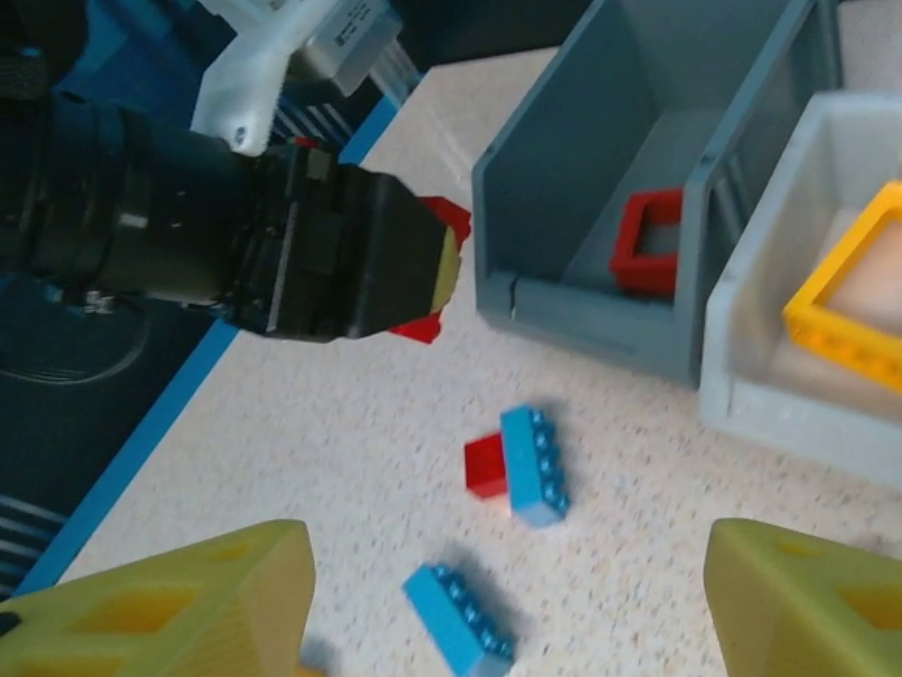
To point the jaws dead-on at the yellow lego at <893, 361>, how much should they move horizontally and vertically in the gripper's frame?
right by 17.8 centimeters; down by 6.4 centimeters
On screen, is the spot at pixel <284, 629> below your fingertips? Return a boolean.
true
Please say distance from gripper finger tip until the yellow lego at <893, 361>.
approximately 25.5 centimeters
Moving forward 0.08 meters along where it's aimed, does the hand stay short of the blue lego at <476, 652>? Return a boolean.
true
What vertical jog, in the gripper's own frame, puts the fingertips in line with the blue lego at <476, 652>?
down by 19.8 centimeters
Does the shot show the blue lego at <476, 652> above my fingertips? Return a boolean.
false
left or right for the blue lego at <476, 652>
left
